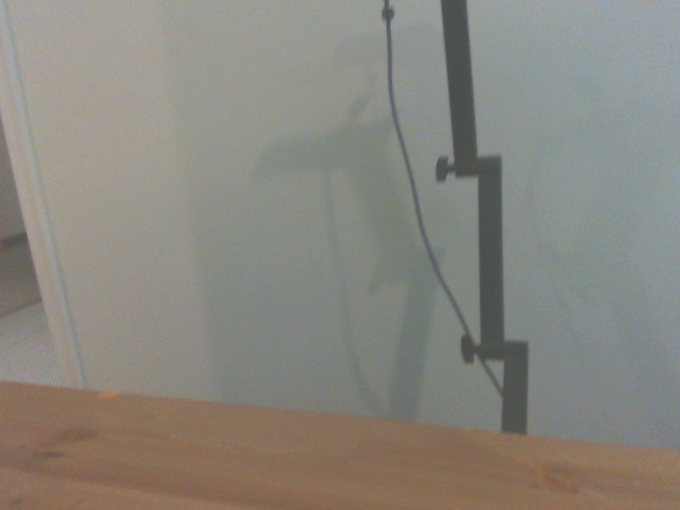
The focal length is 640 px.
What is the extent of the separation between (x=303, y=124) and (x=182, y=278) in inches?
13.83

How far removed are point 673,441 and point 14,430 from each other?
815mm

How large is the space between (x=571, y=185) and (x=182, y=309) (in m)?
0.66

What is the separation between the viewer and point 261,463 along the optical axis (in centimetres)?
52.8

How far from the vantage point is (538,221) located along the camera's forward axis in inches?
33.23

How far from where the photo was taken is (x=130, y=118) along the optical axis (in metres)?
1.02

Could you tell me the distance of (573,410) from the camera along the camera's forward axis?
91.9cm

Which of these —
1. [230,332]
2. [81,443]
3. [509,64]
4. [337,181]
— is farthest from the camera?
[230,332]

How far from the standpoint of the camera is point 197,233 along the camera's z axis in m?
1.04

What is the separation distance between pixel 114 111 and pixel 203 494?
0.72m

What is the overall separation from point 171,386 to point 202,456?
659 mm

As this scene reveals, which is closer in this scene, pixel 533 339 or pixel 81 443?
pixel 81 443

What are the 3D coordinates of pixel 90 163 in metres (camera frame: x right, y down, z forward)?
(-0.413, -0.153, 1.080)

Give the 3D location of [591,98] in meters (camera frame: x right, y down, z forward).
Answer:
(0.300, -0.188, 0.776)

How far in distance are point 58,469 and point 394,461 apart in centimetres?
28.2

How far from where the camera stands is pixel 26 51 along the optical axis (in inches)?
41.72

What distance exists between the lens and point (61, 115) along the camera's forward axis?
107.3 cm

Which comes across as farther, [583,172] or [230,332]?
[230,332]

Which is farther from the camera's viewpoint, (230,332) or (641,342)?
(230,332)

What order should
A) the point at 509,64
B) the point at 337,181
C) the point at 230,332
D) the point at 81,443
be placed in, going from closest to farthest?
the point at 81,443 < the point at 509,64 < the point at 337,181 < the point at 230,332

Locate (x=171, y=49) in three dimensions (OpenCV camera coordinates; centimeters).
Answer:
(-24.8, -30.5, 96.1)

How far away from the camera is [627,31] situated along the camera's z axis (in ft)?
2.43

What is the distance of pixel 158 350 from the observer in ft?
3.80
